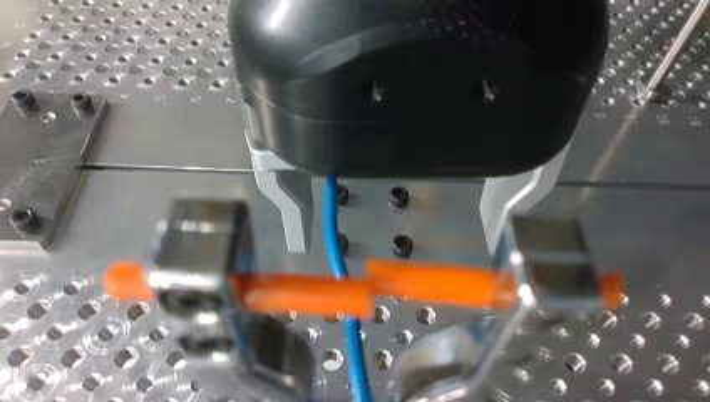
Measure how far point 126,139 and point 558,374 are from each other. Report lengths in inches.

I'd say 9.4 inches.

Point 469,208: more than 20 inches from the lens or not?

no

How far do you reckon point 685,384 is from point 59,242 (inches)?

Best guess: 10.9 inches.

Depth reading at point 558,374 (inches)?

Depth: 8.2 inches.

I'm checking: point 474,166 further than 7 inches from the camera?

no

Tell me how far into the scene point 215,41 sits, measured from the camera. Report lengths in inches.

About 13.0 inches.

